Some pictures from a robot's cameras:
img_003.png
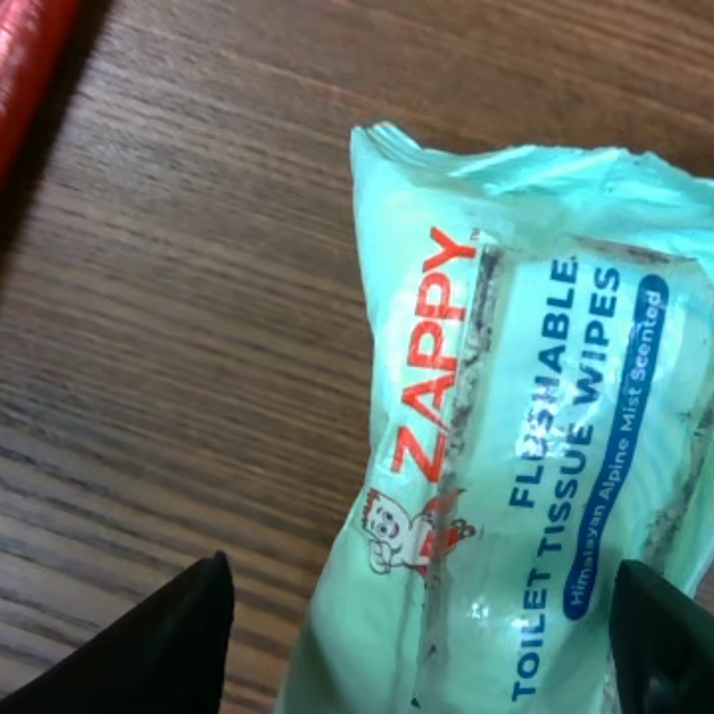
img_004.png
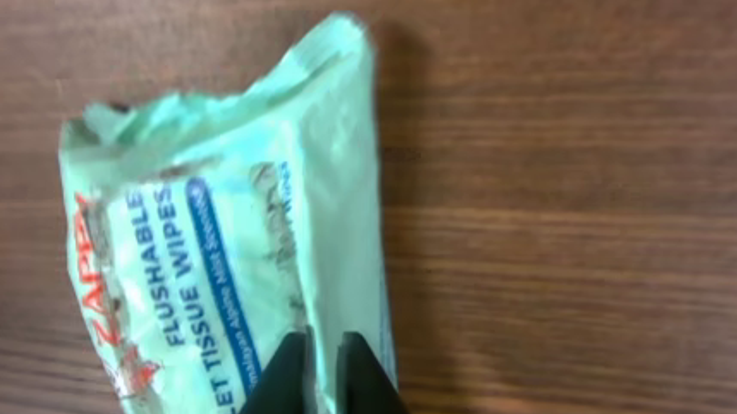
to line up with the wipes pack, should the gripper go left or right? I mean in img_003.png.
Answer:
Right
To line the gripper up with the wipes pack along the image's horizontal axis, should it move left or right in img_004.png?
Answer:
Left
